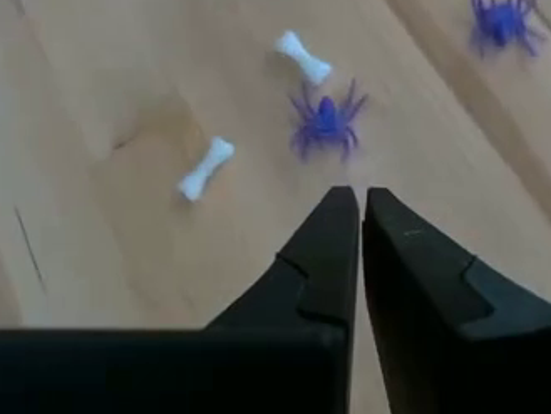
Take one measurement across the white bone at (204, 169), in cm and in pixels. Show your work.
Actual span ≈ 2.5 cm
Endpoints: (184, 196), (226, 142)
Span in the image = √((226 - 184)² + (196 - 142)²) = 68 px
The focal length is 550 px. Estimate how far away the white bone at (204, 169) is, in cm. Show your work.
Distance from the camera = focal length · actual span / span in the image = 550 · 2.5 / 68 = 20.2 cm
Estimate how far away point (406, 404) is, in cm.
7.6
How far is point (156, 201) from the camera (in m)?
0.201
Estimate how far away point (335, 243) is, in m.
0.079
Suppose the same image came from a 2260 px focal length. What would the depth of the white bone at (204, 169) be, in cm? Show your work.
Distance from the camera = focal length · actual span / span in the image = 2260 · 2.5 / 68 = 83.1 cm
